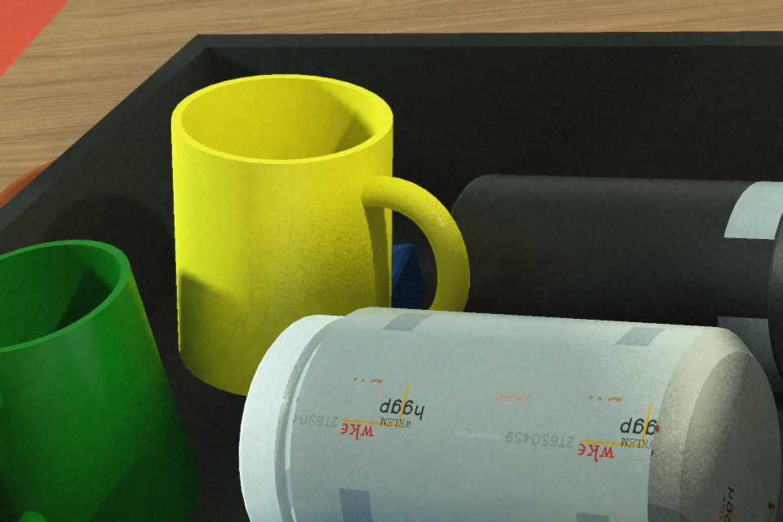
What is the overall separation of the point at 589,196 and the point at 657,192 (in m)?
0.023

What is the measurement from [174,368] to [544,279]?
6.71 inches

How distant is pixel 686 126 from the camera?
88.7 centimetres

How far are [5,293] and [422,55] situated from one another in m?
0.188

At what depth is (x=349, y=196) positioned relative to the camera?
2.579 feet

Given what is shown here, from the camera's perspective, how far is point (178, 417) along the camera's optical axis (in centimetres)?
82.0

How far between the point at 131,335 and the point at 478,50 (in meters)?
0.194

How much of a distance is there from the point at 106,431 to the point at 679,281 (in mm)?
182

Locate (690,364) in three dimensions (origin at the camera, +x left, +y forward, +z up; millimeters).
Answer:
(-76, 647, -27)

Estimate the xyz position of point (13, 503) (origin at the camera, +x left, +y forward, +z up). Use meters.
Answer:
(0.119, 0.797, -0.076)

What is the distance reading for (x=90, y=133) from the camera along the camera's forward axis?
3.033 ft

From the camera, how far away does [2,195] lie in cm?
103.9

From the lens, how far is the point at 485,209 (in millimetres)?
815

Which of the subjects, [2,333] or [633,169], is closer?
[2,333]

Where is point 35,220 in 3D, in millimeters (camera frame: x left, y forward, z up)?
(124, 885, 14)

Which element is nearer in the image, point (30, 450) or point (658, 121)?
point (30, 450)

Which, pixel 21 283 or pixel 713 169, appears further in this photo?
pixel 713 169

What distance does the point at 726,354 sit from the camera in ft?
2.159

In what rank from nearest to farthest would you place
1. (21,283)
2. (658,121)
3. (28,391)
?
(28,391) < (21,283) < (658,121)

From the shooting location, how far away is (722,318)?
0.767 meters

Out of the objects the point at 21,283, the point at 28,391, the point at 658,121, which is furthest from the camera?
the point at 658,121

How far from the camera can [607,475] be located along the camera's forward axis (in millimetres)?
639

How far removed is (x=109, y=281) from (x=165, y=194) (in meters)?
0.136
